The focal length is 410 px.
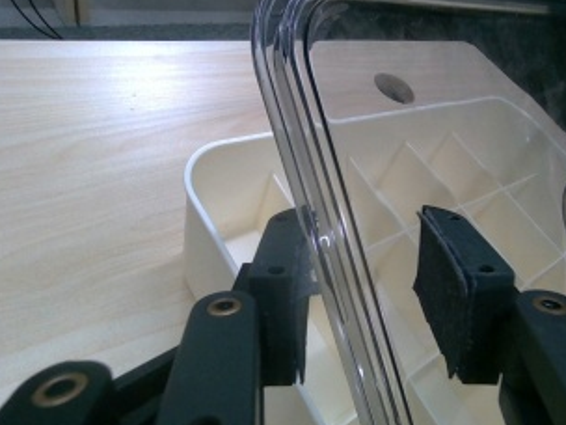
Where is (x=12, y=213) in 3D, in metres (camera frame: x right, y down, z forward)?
(-0.141, 0.001, 0.226)

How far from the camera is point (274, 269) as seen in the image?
80mm

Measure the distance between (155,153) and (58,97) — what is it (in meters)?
0.074

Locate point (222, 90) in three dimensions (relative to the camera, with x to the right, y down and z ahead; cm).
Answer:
(-4.9, -10.0, 33.8)

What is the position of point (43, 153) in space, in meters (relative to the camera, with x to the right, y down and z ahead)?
(-0.140, -0.035, 0.254)

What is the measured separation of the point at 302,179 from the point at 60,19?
1.497 meters

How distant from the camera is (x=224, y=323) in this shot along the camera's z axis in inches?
2.70

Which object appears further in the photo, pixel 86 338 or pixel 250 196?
pixel 250 196

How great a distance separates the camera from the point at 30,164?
0.809ft

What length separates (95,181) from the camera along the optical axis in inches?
9.92

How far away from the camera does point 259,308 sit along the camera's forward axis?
7.8 cm

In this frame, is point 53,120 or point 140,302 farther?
point 53,120

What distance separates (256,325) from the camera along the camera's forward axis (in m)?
0.068

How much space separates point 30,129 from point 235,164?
0.466 feet

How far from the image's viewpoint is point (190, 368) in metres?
0.059

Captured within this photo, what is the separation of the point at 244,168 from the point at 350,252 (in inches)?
5.24

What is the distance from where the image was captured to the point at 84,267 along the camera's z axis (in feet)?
0.720

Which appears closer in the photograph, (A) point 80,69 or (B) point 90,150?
(B) point 90,150

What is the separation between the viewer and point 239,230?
251 millimetres

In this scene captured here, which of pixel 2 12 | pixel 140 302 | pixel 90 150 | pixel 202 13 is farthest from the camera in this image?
pixel 202 13

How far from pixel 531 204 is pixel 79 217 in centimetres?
25.7

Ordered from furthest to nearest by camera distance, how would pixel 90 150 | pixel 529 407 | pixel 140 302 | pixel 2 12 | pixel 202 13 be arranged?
pixel 202 13, pixel 2 12, pixel 90 150, pixel 140 302, pixel 529 407

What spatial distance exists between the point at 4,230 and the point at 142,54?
7.05 inches
